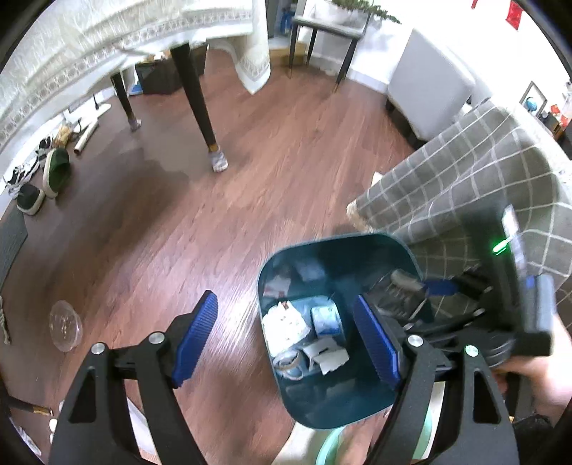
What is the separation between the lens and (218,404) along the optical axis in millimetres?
364

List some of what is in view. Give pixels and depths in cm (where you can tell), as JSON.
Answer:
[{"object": "teal trash bin", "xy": [358, 250], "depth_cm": 32.0}, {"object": "pack", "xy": [404, 290], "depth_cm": 19.8}, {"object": "clear plastic cup lid", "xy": [66, 329]}]

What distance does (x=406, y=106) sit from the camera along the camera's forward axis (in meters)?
0.865

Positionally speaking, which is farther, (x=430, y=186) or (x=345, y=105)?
(x=345, y=105)

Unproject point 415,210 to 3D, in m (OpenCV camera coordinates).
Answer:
(0.238, -0.047, 0.345)

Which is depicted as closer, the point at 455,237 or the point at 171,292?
the point at 455,237

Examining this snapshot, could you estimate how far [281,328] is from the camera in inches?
17.93

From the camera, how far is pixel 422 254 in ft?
1.071

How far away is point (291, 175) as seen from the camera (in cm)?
69.5

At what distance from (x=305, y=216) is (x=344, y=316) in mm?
298

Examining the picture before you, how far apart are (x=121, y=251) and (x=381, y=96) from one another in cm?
174.0

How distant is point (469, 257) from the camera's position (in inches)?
9.28

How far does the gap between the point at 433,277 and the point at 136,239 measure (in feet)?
2.290

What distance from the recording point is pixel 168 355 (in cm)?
6.8

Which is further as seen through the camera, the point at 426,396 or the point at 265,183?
the point at 265,183

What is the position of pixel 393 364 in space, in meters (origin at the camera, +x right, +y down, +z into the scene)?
(0.040, 0.046, 0.063)

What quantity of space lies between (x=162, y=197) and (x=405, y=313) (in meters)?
0.659

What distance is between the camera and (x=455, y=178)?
247 mm
